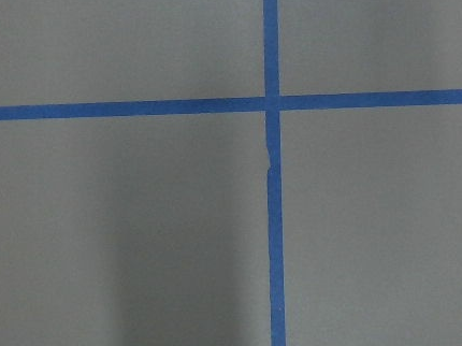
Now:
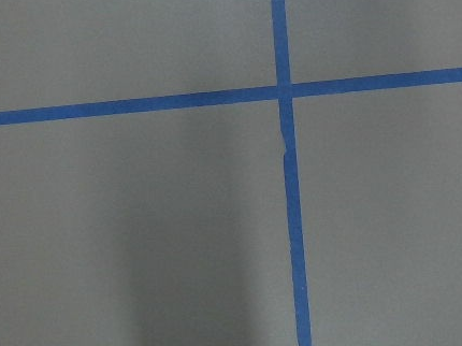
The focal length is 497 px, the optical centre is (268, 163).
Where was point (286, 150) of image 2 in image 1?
[271, 165]
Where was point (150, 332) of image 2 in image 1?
[122, 343]
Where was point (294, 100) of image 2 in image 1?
[282, 113]
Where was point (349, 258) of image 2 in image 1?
[330, 279]
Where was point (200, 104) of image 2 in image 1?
[184, 112]
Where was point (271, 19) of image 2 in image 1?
[262, 27]
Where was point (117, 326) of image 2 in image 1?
[89, 335]
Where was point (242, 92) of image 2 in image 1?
[228, 102]
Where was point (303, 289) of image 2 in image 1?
[281, 308]
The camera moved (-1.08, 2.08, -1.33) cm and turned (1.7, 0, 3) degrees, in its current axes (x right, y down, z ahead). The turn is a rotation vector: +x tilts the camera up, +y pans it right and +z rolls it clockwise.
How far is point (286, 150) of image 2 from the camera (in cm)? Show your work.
In image 1: (271, 165)
Lens distortion: small
With the camera's turn undone = (271, 165) rotated by (-1.7, 0, -3) degrees = (271, 180)
Shift in y = 180 - 150 = 30 px
Pixels from centre = 180 - 163 = 17 px
Depth = (focal length * move down - pixels from centre * move ahead) / shift = (497 * 2.08 - 17 * (-1.33)) / 30 = (1033.76 - (-22.61)) / 30 = 1056.37 / 30 = 35.2 cm
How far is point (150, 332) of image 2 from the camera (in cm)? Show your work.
In image 1: (122, 343)
Lens distortion: small
With the camera's turn undone = (122, 343) rotated by (-1.7, 0, -3) degrees = (130, 367)
Shift in y = 367 - 332 = 35 px
Pixels from centre = 367 - 163 = 204 px
Depth = (focal length * move down - pixels from centre * move ahead) / shift = (497 * 2.08 - 204 * (-1.33)) / 35 = (1033.76 - (-271.32)) / 35 = 1305.08 / 35 = 37.3 cm
